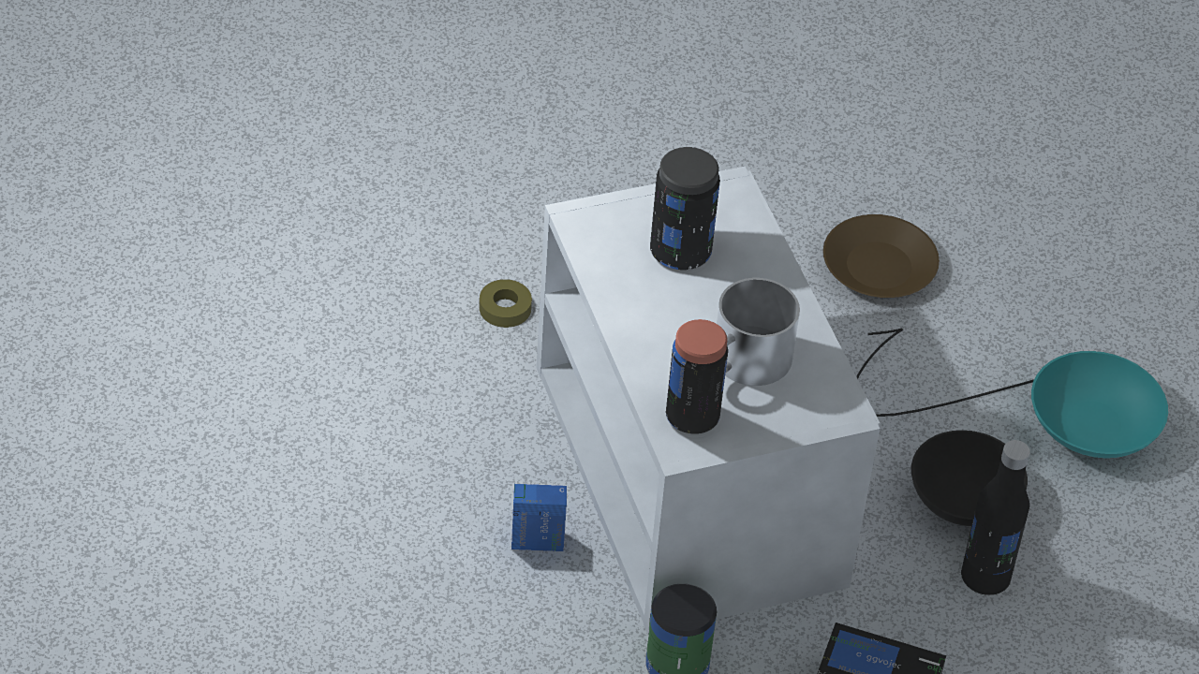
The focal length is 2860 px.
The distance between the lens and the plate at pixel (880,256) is 12 ft.
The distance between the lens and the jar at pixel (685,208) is 11 ft.
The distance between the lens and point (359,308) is 12 ft.
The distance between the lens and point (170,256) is 12 ft.
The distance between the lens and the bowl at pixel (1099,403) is 12 ft.
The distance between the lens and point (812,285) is 12 ft.
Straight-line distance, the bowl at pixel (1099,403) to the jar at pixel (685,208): 2 ft.
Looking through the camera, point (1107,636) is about 11 ft away.
